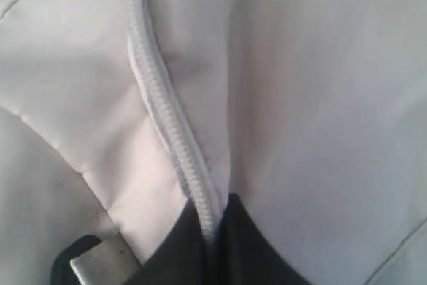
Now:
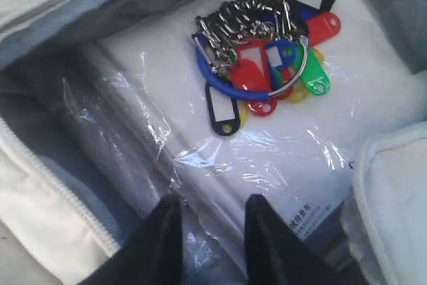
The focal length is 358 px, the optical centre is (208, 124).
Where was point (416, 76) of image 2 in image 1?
out of view
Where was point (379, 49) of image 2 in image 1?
out of view
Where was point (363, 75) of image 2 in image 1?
out of view
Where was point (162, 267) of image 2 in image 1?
on the gripper
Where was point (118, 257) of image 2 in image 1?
on the gripper
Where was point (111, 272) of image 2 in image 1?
on the gripper
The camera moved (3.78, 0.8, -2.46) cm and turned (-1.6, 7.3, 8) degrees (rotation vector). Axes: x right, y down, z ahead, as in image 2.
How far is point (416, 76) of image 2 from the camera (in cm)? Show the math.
In image 1: out of view, so can't triangulate
Depth by eye ≈ 28.9 cm
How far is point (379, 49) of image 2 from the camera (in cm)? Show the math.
In image 1: out of view, so can't triangulate
Depth by eye ≈ 29.1 cm
